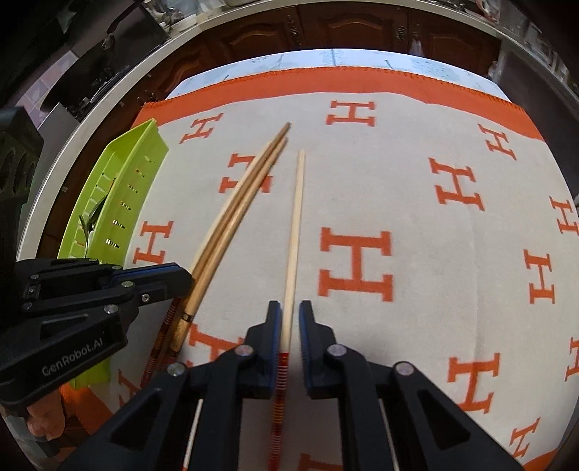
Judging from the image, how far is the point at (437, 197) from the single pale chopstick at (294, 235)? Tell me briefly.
That's roughly 11.2 cm.
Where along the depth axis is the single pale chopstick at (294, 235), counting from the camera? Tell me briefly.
14.8 cm from the camera.
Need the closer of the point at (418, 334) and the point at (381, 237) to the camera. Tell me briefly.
Looks like the point at (418, 334).
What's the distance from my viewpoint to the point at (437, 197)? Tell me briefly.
Its depth is about 13.6 cm.
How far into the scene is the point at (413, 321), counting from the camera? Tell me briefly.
The depth is 11.3 cm.
